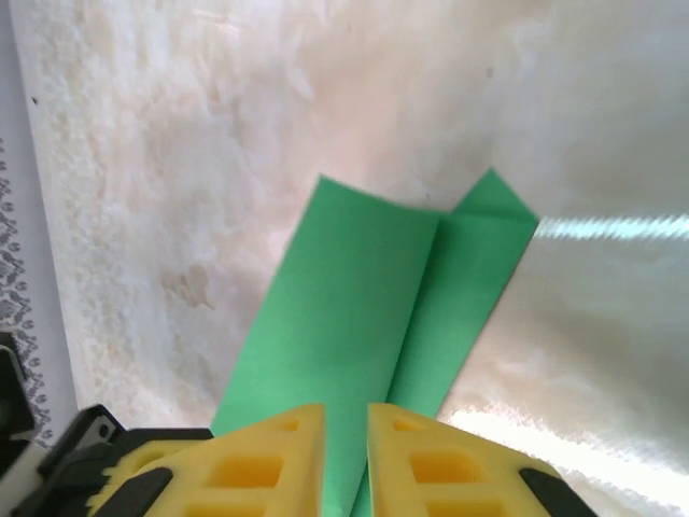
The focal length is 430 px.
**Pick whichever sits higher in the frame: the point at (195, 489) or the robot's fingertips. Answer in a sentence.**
In the frame, the robot's fingertips appear higher than the point at (195, 489).

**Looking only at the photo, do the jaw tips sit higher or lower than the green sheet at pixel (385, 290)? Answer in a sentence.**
The jaw tips are lower in the photo.

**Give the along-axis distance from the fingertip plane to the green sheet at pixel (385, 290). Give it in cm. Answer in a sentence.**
Moving straight along its axis, the tool tip reaches the level of the green sheet at pixel (385, 290) after 2.9 cm.

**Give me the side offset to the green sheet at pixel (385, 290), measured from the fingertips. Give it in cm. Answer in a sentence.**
Lining my fingers up with the green sheet at pixel (385, 290) takes a sideways move of 1.0 cm right.

